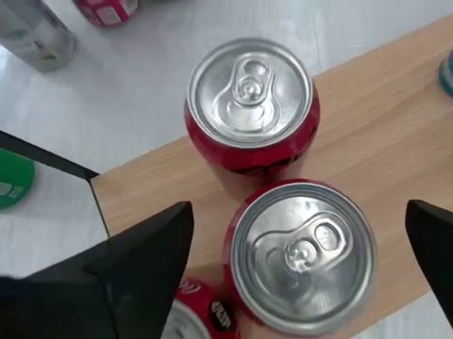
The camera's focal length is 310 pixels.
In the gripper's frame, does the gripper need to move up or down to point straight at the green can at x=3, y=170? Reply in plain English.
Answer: Move down.
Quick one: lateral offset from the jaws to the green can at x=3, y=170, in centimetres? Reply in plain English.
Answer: 23 centimeters to the left, roughly.
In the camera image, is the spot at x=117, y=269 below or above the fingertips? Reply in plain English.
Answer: The spot at x=117, y=269 appears below the fingertips in the camera image.
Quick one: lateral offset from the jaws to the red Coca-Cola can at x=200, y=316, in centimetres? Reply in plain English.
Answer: 4 centimeters to the left, roughly.
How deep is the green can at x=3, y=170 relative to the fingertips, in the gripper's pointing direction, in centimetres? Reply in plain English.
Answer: 14 centimeters or so.
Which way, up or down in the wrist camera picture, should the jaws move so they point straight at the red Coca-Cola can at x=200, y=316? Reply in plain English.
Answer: Looks like down.
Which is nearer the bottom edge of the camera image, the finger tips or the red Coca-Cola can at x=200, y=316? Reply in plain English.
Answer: The red Coca-Cola can at x=200, y=316 is nearer the bottom of the camera image than the finger tips.
